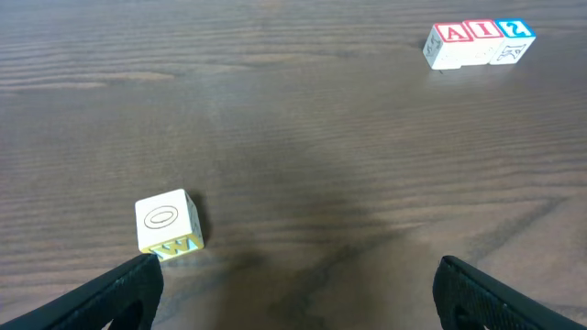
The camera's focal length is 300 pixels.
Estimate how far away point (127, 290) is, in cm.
7.8
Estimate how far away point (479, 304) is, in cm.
7.3
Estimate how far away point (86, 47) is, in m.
0.30
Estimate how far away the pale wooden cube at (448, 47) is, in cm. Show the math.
Actual size ~ 4.1 cm
Edge pixels: (448, 23), (448, 69)
Apparent size = 69 - 23 = 46 px
Depth = focal length * actual size / apparent size = 300 * 4.1 / 46 = 26.7 cm
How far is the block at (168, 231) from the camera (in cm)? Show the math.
Actual size ~ 3.9 cm
Edge pixels: (158, 195), (175, 256)
Apparent size = sqrt((175 - 158)**2 + (256 - 195)**2) = 63 px
Depth = focal length * actual size / apparent size = 300 * 3.9 / 63 = 18.6 cm
